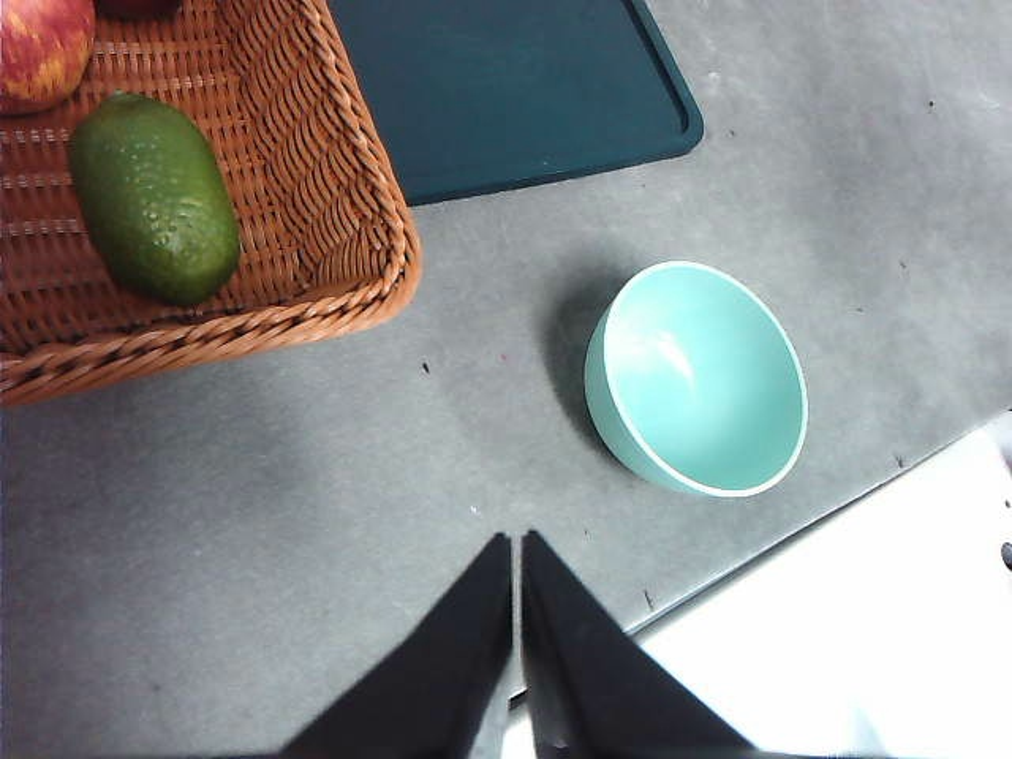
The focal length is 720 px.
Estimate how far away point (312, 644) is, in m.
0.29
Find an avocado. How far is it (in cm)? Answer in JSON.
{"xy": [152, 196], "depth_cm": 25.6}
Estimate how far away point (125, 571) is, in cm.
26.8
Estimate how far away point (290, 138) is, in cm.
32.4
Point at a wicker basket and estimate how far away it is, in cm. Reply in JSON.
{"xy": [340, 190], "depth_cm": 31.0}
